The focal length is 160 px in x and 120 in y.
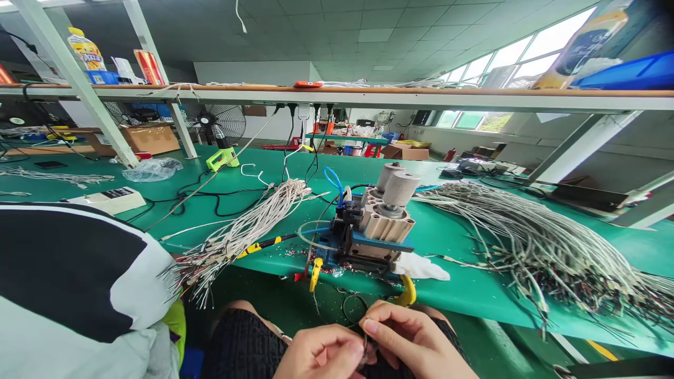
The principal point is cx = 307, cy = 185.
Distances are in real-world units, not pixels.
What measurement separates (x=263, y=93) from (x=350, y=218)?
560 millimetres

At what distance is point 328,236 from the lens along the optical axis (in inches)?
15.96

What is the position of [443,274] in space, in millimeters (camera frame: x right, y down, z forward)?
(244, 211, 294)

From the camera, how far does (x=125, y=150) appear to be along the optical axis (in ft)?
2.536

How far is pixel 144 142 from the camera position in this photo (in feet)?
3.674

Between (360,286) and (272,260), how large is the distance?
0.187 meters

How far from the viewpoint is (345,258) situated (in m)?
0.299

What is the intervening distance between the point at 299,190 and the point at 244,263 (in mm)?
353

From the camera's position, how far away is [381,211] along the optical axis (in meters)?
0.223

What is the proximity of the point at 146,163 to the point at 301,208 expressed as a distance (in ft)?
2.802

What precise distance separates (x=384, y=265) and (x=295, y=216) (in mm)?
290

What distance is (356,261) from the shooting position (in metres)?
0.295

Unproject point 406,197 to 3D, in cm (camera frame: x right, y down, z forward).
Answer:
(11.7, 1.8, 19.4)

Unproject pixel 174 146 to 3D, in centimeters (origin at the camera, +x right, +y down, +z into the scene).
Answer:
(-113.0, -44.9, 139.1)

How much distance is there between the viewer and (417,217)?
1.743 ft

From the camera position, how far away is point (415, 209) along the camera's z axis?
57.8 centimetres

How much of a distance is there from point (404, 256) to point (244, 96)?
0.678 m

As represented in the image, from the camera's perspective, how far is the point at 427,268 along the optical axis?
0.913 ft
